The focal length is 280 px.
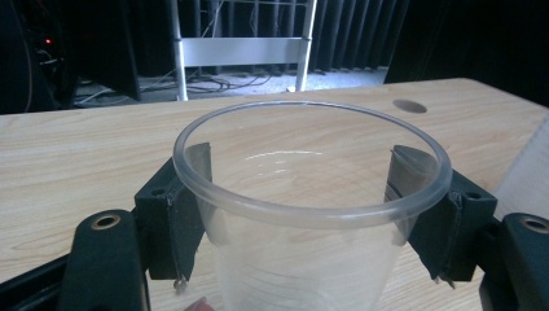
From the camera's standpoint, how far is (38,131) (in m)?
0.281

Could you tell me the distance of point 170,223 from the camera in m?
0.073

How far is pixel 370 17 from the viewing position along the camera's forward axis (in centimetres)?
222.2

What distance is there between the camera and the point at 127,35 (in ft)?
4.175

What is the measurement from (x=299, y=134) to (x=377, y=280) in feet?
0.280

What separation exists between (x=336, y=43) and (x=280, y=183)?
2351mm

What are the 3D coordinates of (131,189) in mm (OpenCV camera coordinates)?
(-115, 27, 225)

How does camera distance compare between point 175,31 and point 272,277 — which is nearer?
point 272,277

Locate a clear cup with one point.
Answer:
[311,214]

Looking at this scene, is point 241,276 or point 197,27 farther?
point 197,27

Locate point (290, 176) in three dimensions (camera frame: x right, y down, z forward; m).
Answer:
(0.009, 0.011, 0.155)

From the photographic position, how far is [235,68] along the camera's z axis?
216.9 cm

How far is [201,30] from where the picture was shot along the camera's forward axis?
69.97 inches

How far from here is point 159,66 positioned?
76.04 inches

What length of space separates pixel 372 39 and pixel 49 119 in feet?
8.088

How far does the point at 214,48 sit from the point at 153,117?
4.489 ft

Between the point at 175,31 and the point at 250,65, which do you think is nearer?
the point at 175,31

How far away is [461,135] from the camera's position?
361 millimetres
